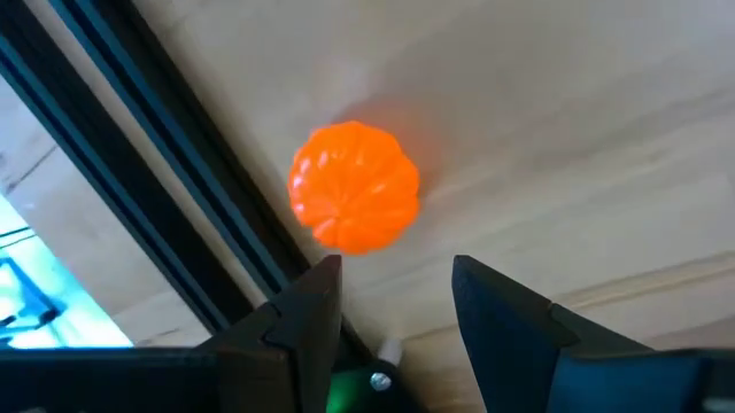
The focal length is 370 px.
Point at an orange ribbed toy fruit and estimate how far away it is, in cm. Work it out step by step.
Pixel: (353, 178)
Edges: (308, 141), (400, 232)
Span in pixels = √((400 − 308)² + (232 − 141)²) = 129 px
True span ≈ 4.6 cm
Depth = focal length × true span ÷ span in pixels = 370 × 4.6 ÷ 129 = 13.2 cm
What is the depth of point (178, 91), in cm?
16.2
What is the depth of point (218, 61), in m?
0.156
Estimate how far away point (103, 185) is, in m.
0.185
